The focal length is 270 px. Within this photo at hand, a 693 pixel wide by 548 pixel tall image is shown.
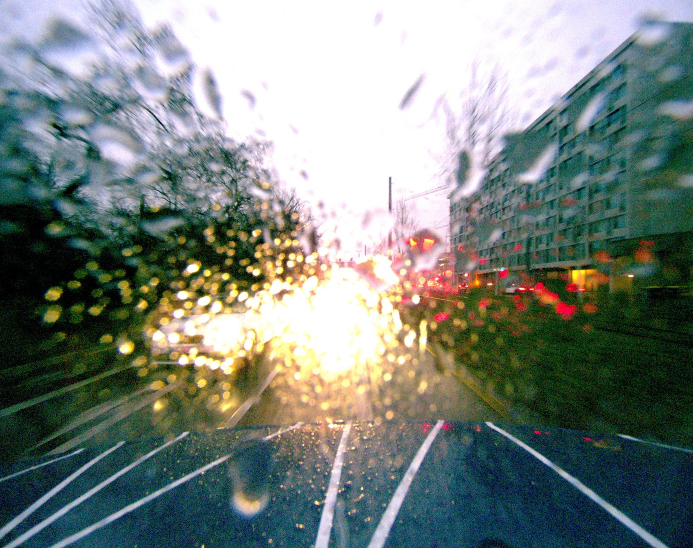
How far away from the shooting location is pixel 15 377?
5197mm

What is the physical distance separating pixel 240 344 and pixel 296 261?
38.3 metres

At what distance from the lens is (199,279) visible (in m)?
16.2

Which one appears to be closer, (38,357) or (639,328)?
(38,357)

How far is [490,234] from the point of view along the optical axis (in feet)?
226

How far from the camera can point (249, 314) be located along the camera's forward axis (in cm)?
606

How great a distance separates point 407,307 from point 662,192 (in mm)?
42308

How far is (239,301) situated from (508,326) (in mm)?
8367

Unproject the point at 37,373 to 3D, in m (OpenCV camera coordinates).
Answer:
(-6.28, 2.03, 5.55)

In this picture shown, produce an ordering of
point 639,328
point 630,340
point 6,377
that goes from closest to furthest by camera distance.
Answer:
1. point 6,377
2. point 630,340
3. point 639,328

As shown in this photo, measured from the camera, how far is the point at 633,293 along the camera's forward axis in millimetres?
33594

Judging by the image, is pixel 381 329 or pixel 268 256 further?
pixel 268 256

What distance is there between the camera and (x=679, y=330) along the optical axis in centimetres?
825

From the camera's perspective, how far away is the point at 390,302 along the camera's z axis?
19502 millimetres

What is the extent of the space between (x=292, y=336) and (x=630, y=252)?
41.2 m

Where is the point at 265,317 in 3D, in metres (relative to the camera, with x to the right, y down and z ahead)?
(-2.00, 1.09, 6.73)

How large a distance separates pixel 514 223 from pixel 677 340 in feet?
199

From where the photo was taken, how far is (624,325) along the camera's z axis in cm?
902

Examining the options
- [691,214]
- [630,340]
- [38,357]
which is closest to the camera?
[38,357]

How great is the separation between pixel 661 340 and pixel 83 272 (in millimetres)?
18358

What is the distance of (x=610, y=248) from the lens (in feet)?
110

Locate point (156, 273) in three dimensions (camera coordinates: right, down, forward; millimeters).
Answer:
(-8139, 3, 11816)

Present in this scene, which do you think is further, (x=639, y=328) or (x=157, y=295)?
(x=157, y=295)
